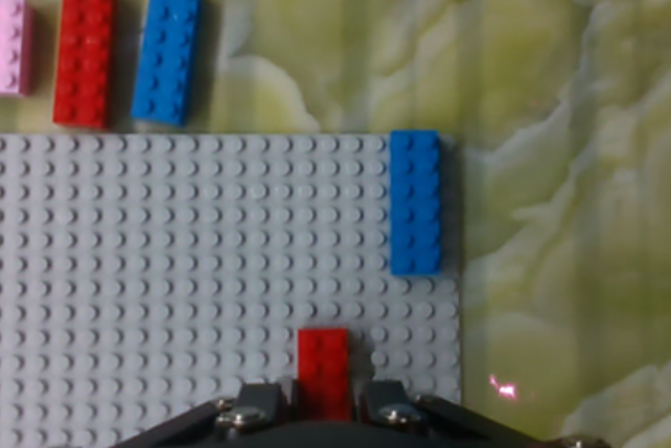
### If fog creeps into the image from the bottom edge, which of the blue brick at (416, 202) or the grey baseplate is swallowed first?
the grey baseplate

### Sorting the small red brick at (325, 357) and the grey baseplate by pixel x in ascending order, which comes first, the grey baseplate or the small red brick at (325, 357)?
the grey baseplate

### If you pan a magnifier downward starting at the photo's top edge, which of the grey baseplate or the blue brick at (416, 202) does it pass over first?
the blue brick

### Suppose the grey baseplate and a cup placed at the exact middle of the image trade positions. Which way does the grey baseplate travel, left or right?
right

